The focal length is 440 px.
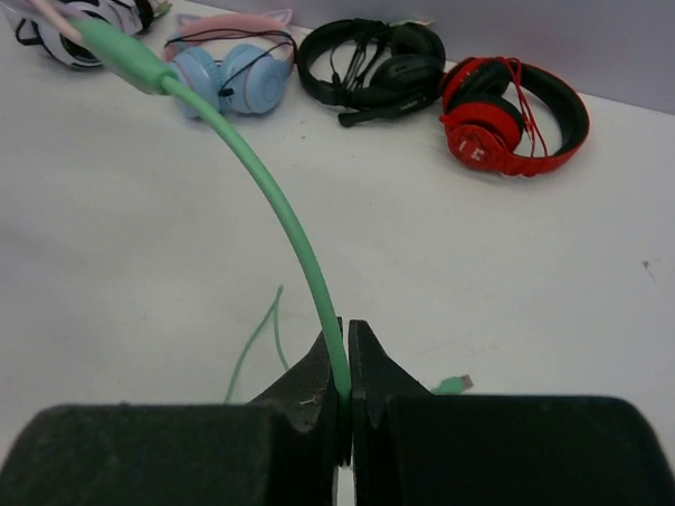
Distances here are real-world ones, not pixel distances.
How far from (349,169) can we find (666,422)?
0.41m

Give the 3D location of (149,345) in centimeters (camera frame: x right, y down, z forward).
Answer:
(-18.6, 9.2, 43.7)

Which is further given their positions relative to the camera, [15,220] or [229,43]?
[229,43]

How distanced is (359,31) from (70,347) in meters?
0.53

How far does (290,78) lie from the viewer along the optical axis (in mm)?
613

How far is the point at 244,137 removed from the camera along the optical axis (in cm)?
56.4

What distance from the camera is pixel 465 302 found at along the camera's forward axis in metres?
0.45

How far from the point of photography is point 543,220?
0.50 meters

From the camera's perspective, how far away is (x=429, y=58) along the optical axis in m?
0.53

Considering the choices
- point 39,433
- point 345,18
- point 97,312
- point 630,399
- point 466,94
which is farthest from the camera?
point 345,18

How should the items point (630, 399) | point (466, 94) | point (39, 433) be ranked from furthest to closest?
point (466, 94), point (630, 399), point (39, 433)

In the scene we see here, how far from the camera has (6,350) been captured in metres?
0.44

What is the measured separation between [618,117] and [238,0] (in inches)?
22.56

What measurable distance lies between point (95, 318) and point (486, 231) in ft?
1.40

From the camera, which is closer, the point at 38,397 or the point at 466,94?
the point at 38,397

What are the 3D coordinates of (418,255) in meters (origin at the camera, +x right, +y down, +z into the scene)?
(0.089, 0.002, 0.480)

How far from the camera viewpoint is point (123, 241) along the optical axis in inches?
19.42

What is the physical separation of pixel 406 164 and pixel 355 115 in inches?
3.57

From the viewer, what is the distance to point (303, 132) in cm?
56.7

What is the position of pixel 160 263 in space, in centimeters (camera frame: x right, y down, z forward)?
(-19.2, 1.1, 48.0)

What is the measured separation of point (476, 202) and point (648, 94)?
29.3cm

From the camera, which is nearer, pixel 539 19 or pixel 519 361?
pixel 519 361

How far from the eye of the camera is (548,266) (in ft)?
1.54
